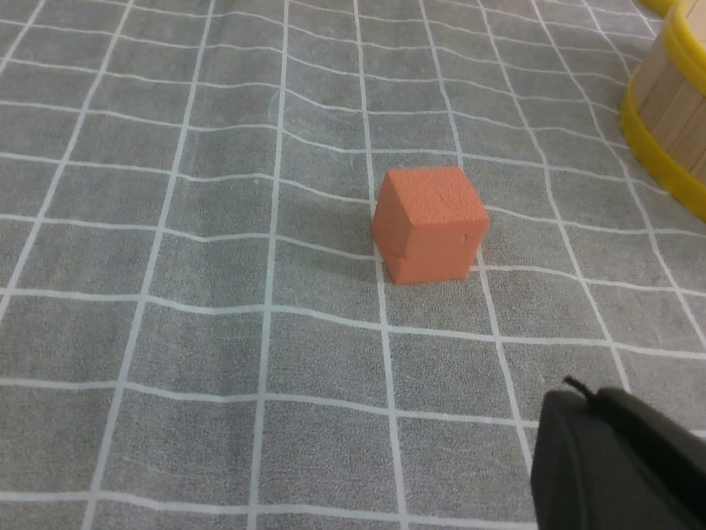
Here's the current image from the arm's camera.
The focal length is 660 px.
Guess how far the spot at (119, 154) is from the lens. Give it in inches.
The camera is 12.1 inches from the spot at (119, 154).
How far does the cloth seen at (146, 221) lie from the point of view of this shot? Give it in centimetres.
About 28.0 centimetres from the camera.
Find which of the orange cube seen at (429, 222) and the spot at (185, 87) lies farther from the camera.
the spot at (185, 87)
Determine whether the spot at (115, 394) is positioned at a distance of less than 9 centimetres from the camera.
No.
